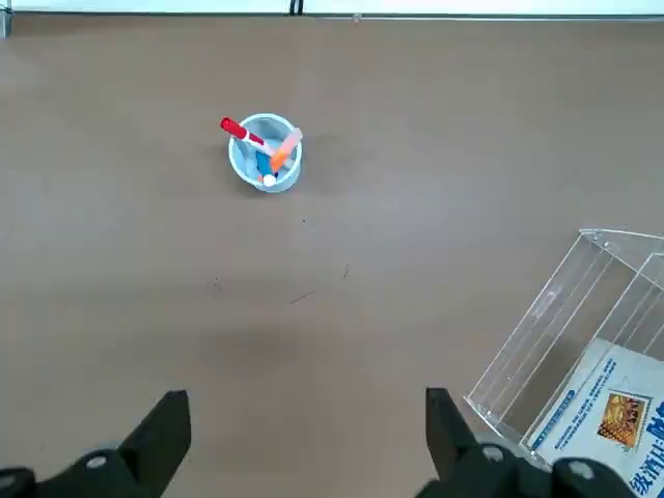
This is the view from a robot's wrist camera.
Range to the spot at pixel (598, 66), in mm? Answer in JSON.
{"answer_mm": 599}

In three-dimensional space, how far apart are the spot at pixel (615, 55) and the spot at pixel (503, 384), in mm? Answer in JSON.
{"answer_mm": 524}

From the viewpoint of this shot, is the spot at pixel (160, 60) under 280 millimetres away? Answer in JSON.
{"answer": false}

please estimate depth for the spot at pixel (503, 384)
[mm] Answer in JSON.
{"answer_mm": 607}

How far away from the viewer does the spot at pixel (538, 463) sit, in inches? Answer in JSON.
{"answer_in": 19.4}

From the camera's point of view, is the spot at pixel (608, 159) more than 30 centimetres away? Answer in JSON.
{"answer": true}

